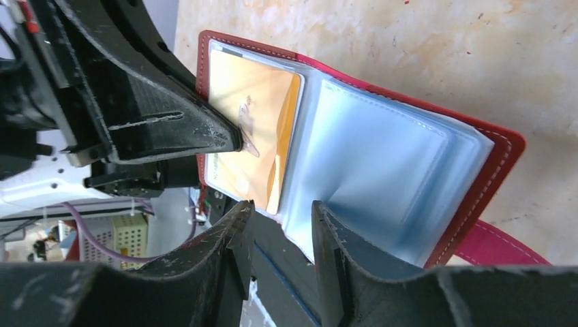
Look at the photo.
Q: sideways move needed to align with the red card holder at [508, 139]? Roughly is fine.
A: right 8cm
